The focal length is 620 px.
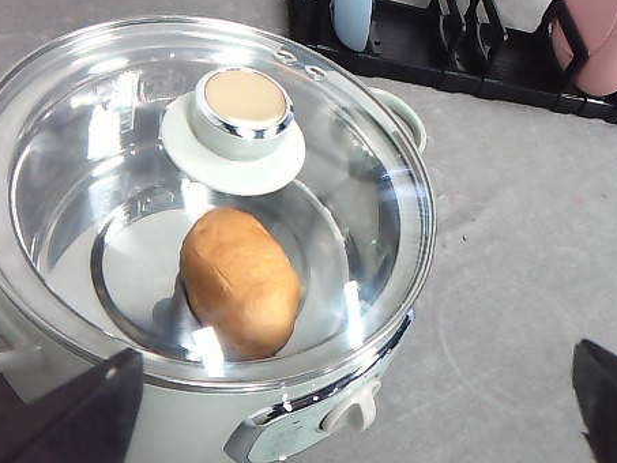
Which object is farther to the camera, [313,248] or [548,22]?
[548,22]

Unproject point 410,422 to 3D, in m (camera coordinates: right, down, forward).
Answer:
(0.072, 0.135, 0.435)

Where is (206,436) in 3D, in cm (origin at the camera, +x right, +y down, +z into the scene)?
(-4.9, 9.9, 30.9)

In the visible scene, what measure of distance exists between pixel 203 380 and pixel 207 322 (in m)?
0.102

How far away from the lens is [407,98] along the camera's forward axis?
2.101ft

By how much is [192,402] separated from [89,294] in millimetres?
137

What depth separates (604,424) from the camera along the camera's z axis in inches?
4.21

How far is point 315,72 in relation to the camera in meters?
0.397

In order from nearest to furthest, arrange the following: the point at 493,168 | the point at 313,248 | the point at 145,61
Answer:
the point at 145,61, the point at 313,248, the point at 493,168

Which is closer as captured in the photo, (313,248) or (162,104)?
(162,104)

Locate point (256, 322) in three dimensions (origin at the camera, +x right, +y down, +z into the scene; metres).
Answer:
(-0.028, 0.050, 0.345)

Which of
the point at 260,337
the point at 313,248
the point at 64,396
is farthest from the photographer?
the point at 313,248

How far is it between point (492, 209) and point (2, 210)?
1.374 ft

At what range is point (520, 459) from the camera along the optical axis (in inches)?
17.25

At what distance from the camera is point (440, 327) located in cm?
48.5

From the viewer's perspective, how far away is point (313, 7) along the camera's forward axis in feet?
1.894

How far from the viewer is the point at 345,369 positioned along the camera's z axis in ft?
0.978

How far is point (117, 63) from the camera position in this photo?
377 mm

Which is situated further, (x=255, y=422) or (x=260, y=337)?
(x=260, y=337)

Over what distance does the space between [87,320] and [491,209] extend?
40.6 cm

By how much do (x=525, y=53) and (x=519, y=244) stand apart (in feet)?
0.939

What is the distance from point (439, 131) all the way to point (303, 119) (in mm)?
255

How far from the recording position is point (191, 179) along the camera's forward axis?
0.990ft
